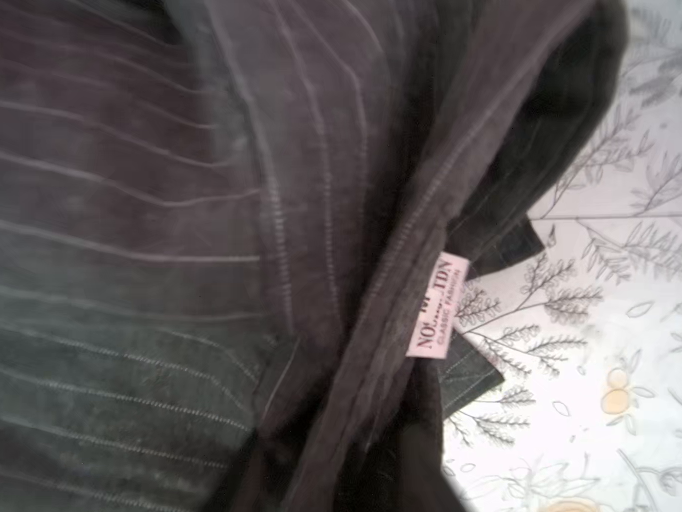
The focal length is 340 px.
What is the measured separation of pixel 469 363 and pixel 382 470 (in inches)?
3.07

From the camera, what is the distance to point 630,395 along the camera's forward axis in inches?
5.92

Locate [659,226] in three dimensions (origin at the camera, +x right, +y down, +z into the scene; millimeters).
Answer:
(131, -11, 141)

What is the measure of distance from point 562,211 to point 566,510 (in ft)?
0.417

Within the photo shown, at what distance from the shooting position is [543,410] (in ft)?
0.488

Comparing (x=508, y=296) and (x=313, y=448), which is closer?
(x=313, y=448)

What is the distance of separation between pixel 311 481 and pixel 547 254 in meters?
0.122

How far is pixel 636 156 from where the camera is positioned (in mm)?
137

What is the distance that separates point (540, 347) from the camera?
145 millimetres

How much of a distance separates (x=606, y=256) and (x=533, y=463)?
90 millimetres

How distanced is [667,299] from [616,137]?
69mm

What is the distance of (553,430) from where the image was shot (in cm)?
15.0

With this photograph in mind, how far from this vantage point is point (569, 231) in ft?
0.457

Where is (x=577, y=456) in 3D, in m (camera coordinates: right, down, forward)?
(0.105, 0.084, 0.153)

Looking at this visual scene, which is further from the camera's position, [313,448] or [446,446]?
[446,446]

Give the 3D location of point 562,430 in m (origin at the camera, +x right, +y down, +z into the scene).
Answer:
(0.097, 0.072, 0.150)

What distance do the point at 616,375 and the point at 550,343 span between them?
3.4cm

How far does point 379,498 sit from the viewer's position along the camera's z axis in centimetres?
6.7

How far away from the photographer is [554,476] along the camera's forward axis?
0.153 metres

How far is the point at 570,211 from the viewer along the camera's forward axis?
13.8cm
